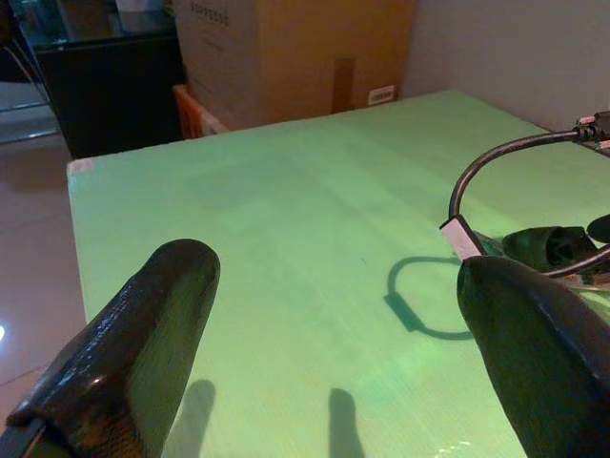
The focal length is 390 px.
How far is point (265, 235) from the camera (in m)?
0.326
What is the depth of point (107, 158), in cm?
41.0
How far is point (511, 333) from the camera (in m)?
0.078
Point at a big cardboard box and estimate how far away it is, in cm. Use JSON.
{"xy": [268, 61], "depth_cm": 54.0}
